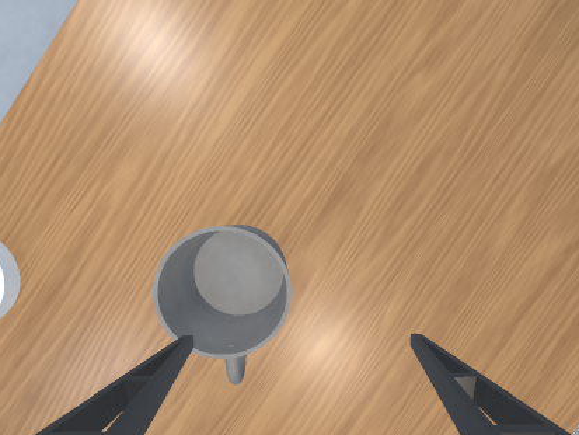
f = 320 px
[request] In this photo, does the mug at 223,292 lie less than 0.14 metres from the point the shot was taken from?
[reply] No.
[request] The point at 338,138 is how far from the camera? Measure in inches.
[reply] I'd estimate 12.4 inches.
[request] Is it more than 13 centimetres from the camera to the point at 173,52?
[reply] Yes.
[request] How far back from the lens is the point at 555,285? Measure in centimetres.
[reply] I'd estimate 32.2 centimetres.
